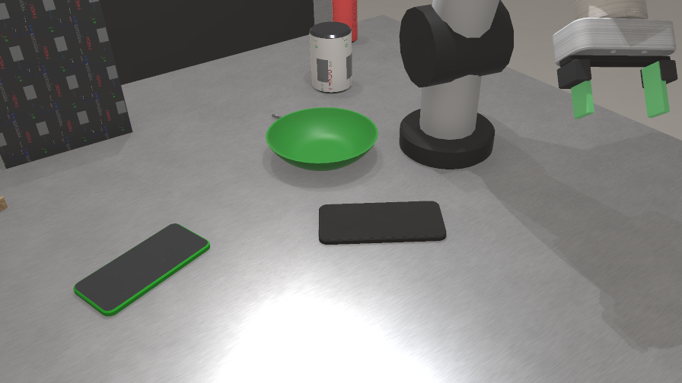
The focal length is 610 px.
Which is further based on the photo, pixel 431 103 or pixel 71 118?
pixel 71 118

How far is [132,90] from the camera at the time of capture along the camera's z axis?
44.36 inches

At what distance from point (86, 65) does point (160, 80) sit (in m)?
0.261

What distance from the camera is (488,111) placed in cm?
103.0

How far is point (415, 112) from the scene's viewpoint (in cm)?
95.7

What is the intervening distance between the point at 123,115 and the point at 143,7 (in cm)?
56.6

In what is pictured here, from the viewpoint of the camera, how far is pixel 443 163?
87.7cm

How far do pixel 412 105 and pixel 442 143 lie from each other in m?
0.194

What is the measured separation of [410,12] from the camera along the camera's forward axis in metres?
0.820

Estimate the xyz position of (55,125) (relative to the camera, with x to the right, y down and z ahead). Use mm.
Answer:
(-433, -101, 922)

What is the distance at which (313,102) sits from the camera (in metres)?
1.070

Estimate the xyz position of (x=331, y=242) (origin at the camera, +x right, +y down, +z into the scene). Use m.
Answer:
(-0.012, 0.062, 0.748)

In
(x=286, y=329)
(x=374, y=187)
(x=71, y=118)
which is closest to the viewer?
(x=286, y=329)

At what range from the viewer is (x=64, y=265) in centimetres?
73.2

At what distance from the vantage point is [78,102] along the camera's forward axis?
3.032 ft

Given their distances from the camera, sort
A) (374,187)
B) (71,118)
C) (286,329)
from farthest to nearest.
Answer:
(71,118), (374,187), (286,329)

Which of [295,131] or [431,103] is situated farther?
[295,131]

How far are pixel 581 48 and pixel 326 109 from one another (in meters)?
0.476

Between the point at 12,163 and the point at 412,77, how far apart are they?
61.0 centimetres

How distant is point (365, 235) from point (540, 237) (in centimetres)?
21.8

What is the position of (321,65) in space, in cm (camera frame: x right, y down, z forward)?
(-3.4, -22.1, 106.8)

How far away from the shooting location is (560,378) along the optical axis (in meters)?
0.582
